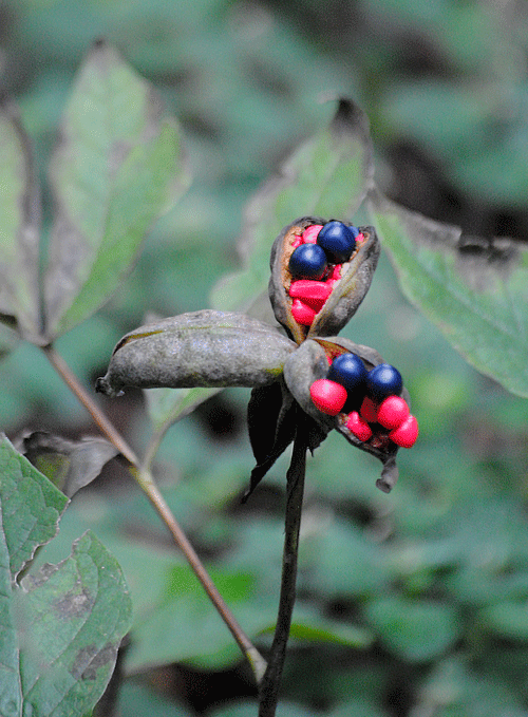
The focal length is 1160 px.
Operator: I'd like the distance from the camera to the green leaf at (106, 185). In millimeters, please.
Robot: About 283 millimeters.
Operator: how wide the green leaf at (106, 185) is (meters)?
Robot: About 0.031 meters.
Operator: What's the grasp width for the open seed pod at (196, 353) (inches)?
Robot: About 0.5 inches.
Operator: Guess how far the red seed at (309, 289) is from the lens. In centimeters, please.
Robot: About 20.5 centimeters.
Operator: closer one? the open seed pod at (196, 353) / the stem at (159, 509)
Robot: The open seed pod.
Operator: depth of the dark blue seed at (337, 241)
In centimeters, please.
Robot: About 20.6 centimeters.
